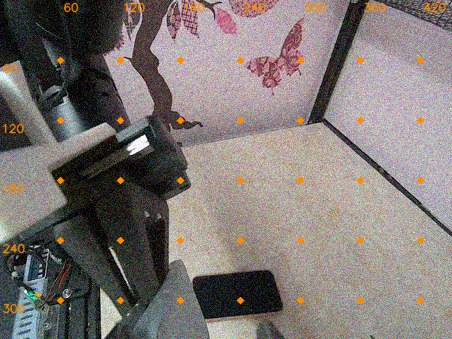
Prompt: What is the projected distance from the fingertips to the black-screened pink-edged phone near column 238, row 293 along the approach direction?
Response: 24.6 centimetres

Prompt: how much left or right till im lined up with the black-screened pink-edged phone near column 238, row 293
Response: right by 8.3 centimetres

